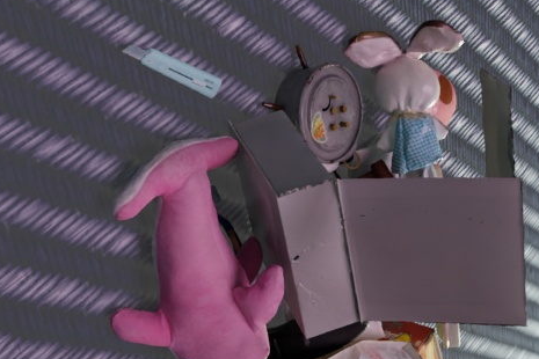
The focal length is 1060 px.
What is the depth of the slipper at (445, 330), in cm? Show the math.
Edges: (432, 166), (452, 348)
True span across the line of sight ≈ 22.7 cm
Span in the image = sqrt((452 - 432)^2 + (348 - 166)^2) = 183 px
Depth = focal length * true span / span in the image = 1060 * 22.7 / 183 = 131.5 cm
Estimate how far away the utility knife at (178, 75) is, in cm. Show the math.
Edges: (128, 46), (220, 90)
True span across the line of sight ≈ 9.0 cm
Span in the image = sqrt((220 - 128)^2 + (90 - 46)^2) = 102 px
Depth = focal length * true span / span in the image = 1060 * 9.0 / 102 = 93.5 cm
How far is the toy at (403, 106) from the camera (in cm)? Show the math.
Edges: (426, 21), (426, 176)
True span across the line of sight ≈ 18.0 cm
Span in the image = 176 - 21 = 155 px
Depth = focal length * true span / span in the image = 1060 * 18.0 / 155 = 123.1 cm
